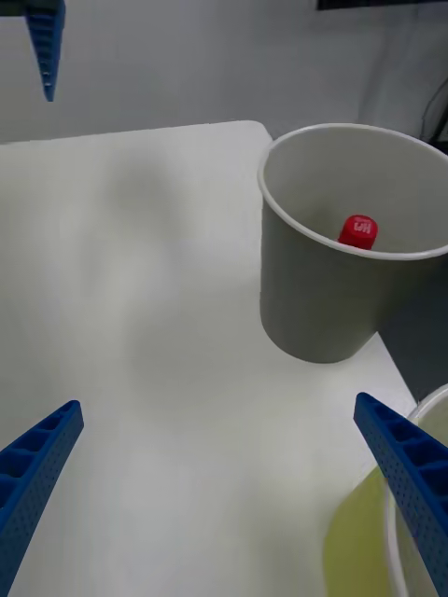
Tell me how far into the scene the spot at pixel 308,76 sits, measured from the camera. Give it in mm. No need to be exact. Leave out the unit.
1711

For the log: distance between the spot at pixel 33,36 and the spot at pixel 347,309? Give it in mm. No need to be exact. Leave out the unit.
388

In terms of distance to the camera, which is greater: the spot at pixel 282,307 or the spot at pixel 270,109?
spot at pixel 270,109

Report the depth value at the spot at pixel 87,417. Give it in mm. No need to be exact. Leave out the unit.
436

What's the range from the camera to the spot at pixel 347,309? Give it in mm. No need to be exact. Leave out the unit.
363

